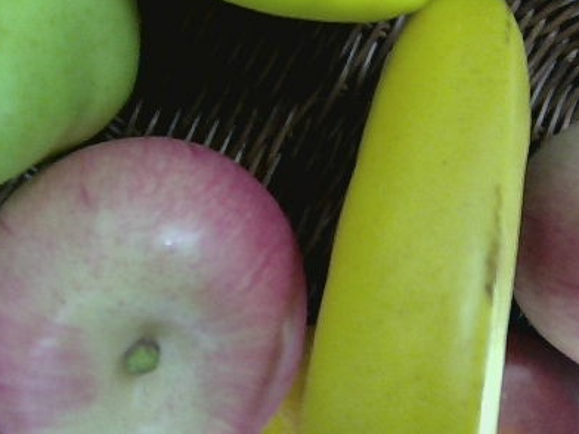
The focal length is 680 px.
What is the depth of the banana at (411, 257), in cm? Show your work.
True span ≈ 3.8 cm
Endpoints: (333, 249), (513, 269)
Apparent span = sqrt((513 - 333)^2 + (269 - 249)^2) = 181 px
Depth = focal length * true span / apparent span = 680 * 3.8 / 181 = 14.3 cm
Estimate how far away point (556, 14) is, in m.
0.227
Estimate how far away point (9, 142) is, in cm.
13.6
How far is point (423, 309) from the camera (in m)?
0.134
